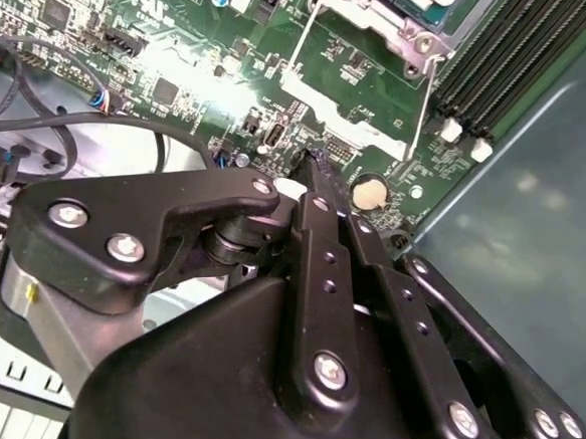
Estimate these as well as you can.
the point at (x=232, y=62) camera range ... 19 cm.
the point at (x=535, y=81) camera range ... 20 cm.
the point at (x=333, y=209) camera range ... 13 cm.
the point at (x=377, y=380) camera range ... 8 cm.
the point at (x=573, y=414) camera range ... 9 cm.
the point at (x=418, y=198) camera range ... 24 cm.
